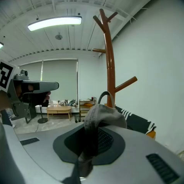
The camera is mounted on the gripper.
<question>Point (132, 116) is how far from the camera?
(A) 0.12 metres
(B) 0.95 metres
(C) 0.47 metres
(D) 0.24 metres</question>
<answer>(B) 0.95 metres</answer>
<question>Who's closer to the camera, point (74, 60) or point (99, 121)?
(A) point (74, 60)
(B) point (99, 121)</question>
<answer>(B) point (99, 121)</answer>
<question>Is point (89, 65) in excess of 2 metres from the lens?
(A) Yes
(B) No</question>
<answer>(A) Yes</answer>
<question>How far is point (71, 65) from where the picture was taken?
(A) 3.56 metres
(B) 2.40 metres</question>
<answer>(B) 2.40 metres</answer>
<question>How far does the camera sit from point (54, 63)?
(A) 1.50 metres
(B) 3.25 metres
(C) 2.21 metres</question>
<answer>(C) 2.21 metres</answer>
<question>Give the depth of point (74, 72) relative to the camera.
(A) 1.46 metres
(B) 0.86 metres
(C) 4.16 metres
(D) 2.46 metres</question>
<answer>(D) 2.46 metres</answer>
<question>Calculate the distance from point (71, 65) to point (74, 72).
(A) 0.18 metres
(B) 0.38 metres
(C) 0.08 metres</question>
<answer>(B) 0.38 metres</answer>
